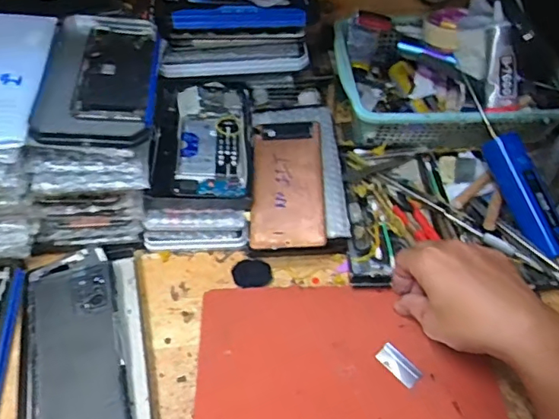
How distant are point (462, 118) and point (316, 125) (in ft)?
0.519

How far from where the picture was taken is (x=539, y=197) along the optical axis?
0.476m

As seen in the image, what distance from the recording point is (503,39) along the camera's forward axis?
0.521 metres

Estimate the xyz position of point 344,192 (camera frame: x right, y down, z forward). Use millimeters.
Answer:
(66, -18, 501)

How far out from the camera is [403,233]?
0.506 m

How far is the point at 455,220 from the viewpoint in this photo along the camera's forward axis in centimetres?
50.8

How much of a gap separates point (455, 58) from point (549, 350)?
1.181 feet

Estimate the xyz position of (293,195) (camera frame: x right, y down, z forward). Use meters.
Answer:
(0.015, -0.014, 0.496)

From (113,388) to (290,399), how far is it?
0.143 m

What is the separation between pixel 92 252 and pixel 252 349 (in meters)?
0.179

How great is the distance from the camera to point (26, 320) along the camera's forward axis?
1.464 feet

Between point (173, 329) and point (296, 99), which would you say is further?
point (296, 99)

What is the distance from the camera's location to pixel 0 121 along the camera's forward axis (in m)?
0.399

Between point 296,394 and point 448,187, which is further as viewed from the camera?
point 448,187

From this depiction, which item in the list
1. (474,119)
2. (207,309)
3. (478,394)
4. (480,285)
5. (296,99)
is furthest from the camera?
(296,99)

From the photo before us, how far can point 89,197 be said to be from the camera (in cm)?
45.4

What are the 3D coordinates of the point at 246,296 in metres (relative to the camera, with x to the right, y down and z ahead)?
(-0.030, 0.081, 0.470)

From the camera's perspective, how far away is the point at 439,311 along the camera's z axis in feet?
1.271

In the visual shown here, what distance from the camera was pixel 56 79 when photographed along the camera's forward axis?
0.450 meters

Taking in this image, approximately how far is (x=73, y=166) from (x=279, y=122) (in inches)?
8.75

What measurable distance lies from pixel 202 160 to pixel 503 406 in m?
0.350

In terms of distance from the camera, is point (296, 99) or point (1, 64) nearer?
point (1, 64)

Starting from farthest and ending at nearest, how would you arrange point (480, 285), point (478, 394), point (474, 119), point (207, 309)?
point (474, 119) → point (207, 309) → point (478, 394) → point (480, 285)
